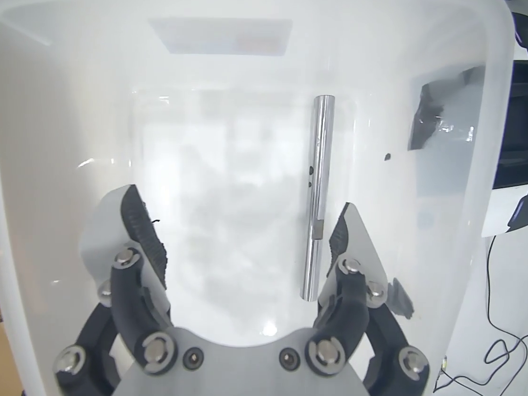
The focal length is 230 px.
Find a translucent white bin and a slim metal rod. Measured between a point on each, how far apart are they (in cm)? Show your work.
Translucent white bin: at (5, 145), depth ~ 9.6 cm
Slim metal rod: at (318, 198), depth ~ 17.2 cm
Difference in the image plane ~ 16.8 cm
Depth difference = 17.2 - 9.6 = 7.6 cm
Straight-line distance = sqrt(difference in the image plane**2 + depth difference**2) = sqrt(16.8**2 + 7.6**2) = 18.4 cm
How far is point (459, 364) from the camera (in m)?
0.236
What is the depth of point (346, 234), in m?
0.103
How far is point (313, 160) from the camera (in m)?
0.169
